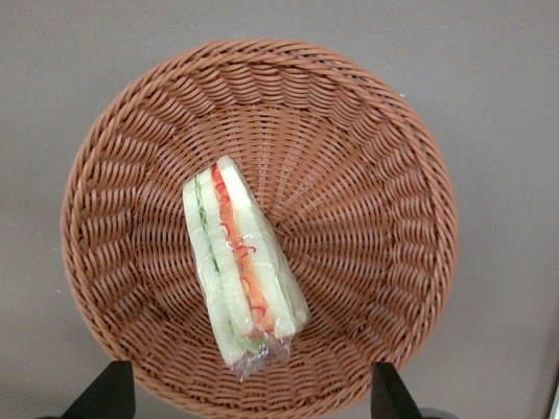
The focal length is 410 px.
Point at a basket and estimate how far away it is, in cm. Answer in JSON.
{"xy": [338, 159], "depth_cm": 32.6}
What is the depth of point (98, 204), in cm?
30.7
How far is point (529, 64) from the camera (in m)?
0.325
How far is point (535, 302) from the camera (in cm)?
36.7
